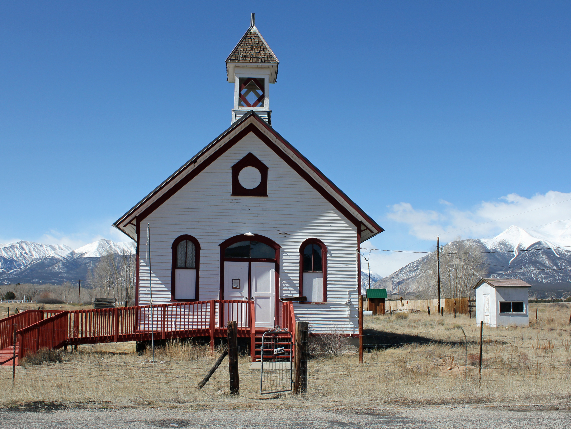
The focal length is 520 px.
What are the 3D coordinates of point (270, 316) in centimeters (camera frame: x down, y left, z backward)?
(342, 51, -1760)

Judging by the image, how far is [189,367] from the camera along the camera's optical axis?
13708 mm

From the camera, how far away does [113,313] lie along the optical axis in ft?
54.4

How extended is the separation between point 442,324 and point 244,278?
19775 mm

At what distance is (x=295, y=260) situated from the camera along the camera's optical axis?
18082mm

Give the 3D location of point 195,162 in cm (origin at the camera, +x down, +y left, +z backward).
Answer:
(-178, 313, -1800)

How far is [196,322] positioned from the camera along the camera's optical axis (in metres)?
16.9

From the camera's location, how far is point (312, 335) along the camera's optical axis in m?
17.3

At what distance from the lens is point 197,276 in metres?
17.7

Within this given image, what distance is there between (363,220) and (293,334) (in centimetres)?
545

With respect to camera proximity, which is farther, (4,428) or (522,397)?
(522,397)

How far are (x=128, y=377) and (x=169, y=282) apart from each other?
5.78 metres

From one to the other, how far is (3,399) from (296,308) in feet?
33.4

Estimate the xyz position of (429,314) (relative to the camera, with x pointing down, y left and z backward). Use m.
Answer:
(9.16, -13.23, -48.60)

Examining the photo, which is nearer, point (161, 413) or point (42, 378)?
point (161, 413)

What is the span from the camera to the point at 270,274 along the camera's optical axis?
1795 centimetres

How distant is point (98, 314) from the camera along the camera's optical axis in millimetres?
16460

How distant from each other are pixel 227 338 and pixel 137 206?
6597 mm

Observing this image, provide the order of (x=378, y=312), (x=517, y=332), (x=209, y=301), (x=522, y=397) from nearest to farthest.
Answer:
(x=522, y=397), (x=209, y=301), (x=517, y=332), (x=378, y=312)

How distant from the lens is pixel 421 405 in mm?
9110

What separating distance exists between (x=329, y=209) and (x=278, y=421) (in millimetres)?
11263

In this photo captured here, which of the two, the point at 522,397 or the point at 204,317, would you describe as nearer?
the point at 522,397

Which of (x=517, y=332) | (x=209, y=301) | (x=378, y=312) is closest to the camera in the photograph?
(x=209, y=301)
